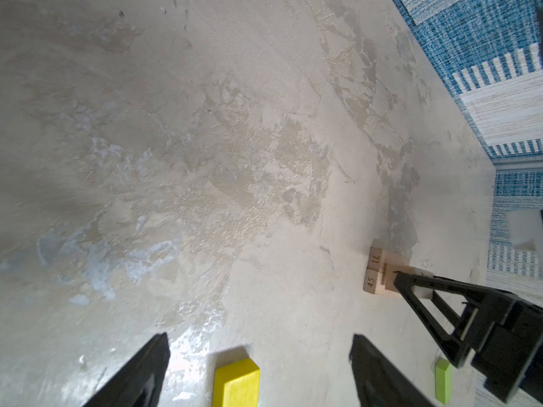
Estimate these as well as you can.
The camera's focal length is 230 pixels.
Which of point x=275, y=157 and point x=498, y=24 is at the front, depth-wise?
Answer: Point x=275, y=157.
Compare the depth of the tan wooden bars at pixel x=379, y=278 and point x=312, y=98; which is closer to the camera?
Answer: Point x=312, y=98.
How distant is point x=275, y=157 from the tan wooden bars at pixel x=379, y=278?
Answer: About 18.7 cm.
